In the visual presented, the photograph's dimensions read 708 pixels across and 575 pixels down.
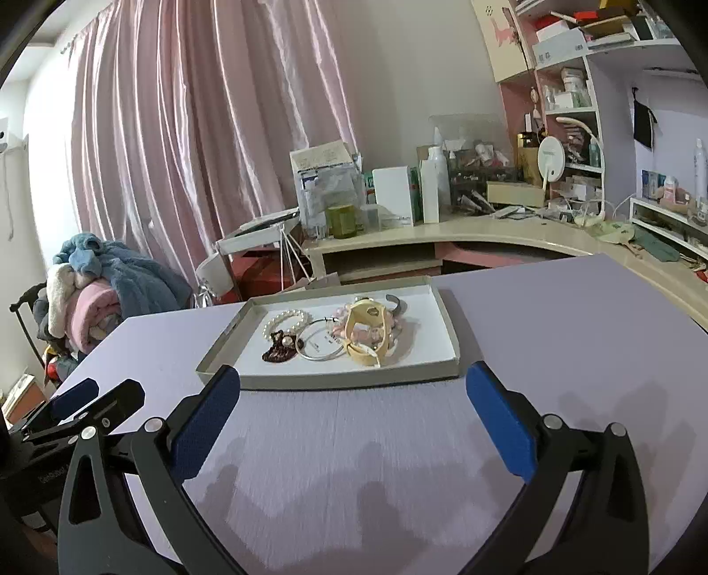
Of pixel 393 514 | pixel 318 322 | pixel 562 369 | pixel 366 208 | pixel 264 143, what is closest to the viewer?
pixel 393 514

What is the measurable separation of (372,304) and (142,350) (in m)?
0.432

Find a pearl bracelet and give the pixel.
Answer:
(286, 320)

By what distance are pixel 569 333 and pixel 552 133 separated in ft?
2.910

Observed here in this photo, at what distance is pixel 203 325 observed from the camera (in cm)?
44.0

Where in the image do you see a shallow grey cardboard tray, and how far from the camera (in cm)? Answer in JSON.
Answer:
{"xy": [336, 379], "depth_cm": 25.2}

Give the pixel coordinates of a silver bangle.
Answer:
(321, 346)

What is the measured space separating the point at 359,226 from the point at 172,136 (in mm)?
913

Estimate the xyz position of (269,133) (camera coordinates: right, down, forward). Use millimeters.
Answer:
(-342, -629, 954)

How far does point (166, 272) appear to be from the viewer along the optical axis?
1071 mm

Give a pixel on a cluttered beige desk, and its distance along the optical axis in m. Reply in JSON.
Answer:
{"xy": [443, 230], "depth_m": 0.741}

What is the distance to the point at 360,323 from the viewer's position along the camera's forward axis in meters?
0.337

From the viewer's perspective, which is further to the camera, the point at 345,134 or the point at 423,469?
the point at 345,134

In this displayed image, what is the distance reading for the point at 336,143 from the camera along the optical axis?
856 mm

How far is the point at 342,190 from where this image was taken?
790 millimetres

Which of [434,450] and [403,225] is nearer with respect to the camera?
[434,450]

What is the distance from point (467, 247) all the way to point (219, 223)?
3.117 feet

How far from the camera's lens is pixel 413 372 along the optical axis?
0.242m

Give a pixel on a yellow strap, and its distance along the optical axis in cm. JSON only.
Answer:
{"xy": [370, 330], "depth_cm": 33.2}

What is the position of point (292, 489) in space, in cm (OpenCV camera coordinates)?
(-4.7, 15.8, 16.6)

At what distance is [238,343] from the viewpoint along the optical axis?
36.6cm

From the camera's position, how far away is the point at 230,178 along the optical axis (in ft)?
3.286
